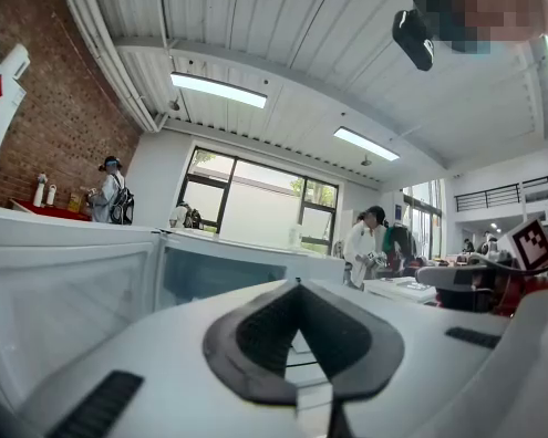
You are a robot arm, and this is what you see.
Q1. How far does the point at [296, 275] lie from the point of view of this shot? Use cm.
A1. Maybe 36.3 cm.

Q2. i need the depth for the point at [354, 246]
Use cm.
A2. 148.9 cm.

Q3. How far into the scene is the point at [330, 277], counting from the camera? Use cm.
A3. It's about 35.6 cm away.

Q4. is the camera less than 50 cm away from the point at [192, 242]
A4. Yes

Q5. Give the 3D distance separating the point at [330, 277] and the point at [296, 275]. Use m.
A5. Around 0.077 m.

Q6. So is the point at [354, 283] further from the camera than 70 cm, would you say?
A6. Yes

